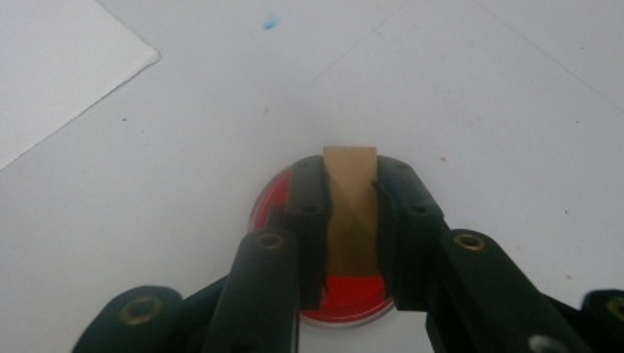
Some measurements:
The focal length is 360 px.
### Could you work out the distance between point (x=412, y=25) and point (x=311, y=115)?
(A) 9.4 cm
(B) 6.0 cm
(A)

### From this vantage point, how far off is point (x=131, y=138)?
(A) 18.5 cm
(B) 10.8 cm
(A)

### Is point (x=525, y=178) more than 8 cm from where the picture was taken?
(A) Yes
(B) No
(A)

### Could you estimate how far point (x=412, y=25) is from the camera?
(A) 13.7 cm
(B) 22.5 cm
(B)

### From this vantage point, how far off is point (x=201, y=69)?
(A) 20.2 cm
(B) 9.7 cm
(A)

